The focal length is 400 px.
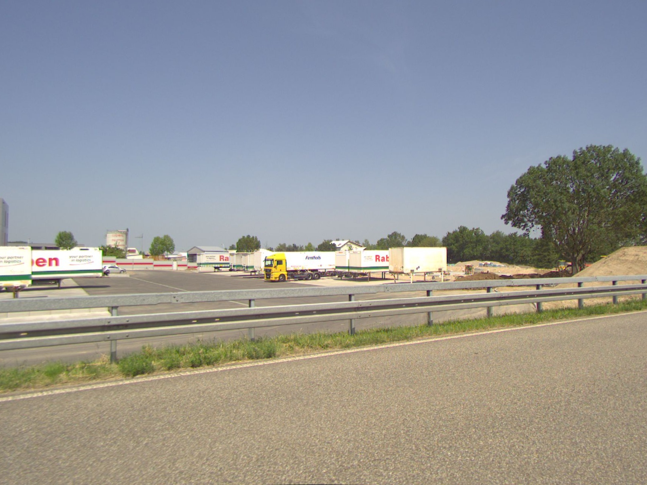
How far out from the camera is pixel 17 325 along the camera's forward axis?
18.6 m

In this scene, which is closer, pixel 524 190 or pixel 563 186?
pixel 563 186

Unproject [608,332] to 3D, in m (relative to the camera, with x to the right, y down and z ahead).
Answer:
(5.34, 1.62, 7.51)

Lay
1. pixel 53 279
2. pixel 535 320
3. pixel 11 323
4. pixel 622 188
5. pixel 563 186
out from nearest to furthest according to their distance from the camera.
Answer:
pixel 535 320, pixel 11 323, pixel 563 186, pixel 622 188, pixel 53 279

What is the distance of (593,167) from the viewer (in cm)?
3392

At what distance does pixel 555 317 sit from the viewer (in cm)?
899

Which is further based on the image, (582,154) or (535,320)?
(582,154)

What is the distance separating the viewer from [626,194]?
110ft

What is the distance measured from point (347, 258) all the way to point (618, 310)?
45.0 metres

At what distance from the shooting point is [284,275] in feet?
179

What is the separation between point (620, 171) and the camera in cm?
3394

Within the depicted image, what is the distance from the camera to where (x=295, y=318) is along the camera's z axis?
257 inches

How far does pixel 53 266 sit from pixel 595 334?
158ft

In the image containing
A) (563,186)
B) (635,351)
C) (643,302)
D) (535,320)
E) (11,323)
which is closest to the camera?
(635,351)

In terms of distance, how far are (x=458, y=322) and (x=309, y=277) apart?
152ft

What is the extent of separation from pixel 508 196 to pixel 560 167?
516cm

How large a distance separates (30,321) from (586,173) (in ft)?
131

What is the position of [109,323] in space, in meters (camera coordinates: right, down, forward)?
(-10.12, 3.68, 18.64)

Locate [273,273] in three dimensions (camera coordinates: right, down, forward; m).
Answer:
(-6.74, 4.09, 53.63)

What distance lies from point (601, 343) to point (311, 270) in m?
51.4

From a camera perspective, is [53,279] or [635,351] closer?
[635,351]

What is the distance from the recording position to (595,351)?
6094 mm

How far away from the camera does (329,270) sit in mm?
61489
